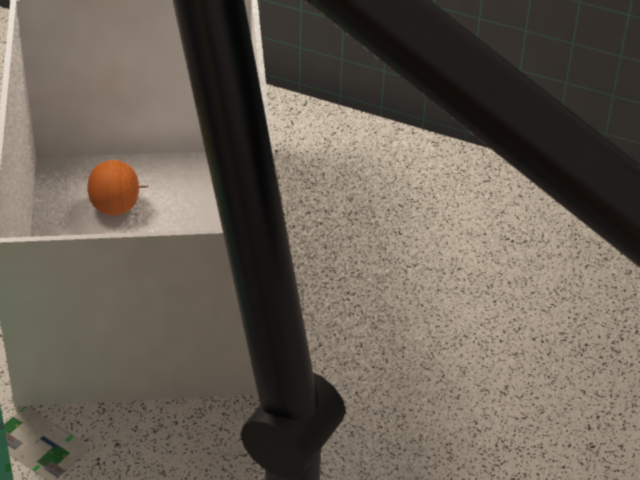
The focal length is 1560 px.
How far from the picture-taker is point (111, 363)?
1.50 m

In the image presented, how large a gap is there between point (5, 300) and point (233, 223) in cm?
38.0

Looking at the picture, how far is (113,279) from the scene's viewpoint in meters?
1.42

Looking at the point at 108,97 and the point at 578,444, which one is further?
the point at 108,97

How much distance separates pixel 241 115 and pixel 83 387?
20.94 inches

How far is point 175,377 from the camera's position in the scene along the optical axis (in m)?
1.52

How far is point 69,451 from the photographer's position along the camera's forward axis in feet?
4.87

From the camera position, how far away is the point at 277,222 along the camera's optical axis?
44.68 inches

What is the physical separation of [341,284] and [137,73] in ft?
1.08

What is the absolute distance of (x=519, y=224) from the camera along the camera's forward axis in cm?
173.7

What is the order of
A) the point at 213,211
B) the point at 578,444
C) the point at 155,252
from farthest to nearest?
the point at 213,211 → the point at 578,444 → the point at 155,252

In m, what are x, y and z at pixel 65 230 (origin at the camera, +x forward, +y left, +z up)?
(1.706, 0.279, 0.010)

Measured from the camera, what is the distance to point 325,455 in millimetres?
1490

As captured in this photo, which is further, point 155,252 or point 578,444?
point 578,444

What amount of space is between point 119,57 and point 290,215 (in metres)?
0.26

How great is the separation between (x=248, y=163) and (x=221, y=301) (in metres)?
0.38

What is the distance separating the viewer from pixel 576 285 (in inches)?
65.69

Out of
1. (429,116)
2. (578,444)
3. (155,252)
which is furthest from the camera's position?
(429,116)

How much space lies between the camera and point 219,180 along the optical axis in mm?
1106

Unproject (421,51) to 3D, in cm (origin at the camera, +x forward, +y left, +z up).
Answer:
(91.5, -6.0, 11.1)

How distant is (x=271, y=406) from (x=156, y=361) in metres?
0.29

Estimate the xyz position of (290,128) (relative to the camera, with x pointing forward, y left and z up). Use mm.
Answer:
(1850, 35, 132)

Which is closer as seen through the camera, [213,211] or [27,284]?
[27,284]
